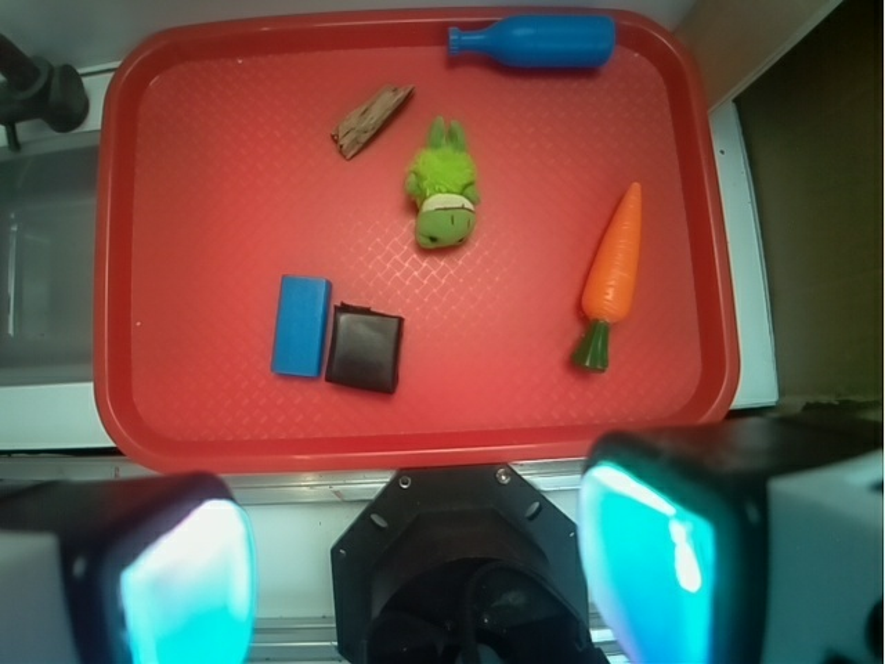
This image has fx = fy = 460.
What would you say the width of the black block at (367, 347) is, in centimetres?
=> 4.2 centimetres
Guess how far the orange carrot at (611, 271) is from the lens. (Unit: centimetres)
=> 28.3 centimetres
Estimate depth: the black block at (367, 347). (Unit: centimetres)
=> 28.2 centimetres
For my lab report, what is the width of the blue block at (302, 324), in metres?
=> 0.030 metres
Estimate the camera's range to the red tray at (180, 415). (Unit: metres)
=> 0.289 metres
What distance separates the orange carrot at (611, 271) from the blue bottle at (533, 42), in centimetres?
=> 15.9 centimetres
